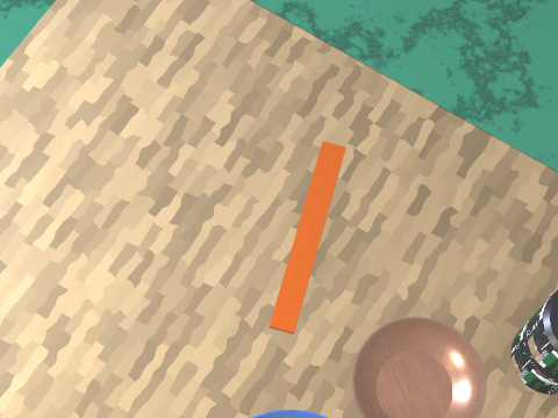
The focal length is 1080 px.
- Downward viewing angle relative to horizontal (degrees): 69°
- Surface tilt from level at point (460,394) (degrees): 35°
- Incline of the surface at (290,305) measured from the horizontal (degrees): 0°
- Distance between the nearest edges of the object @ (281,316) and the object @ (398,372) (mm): 63 millimetres
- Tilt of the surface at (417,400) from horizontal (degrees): 0°
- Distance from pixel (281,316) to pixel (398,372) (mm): 112 millimetres
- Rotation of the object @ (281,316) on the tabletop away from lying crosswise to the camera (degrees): 75°
